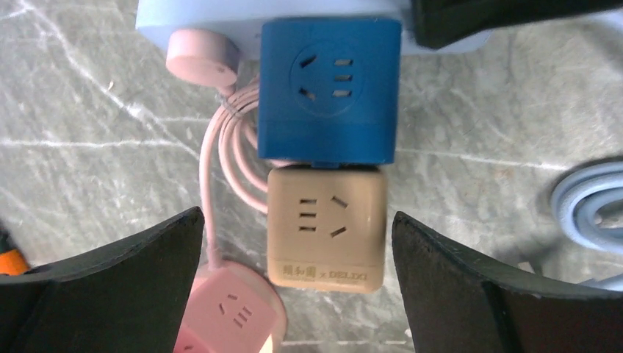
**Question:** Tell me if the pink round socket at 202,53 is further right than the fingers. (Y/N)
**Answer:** N

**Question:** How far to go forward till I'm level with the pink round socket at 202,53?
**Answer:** 6.8 cm

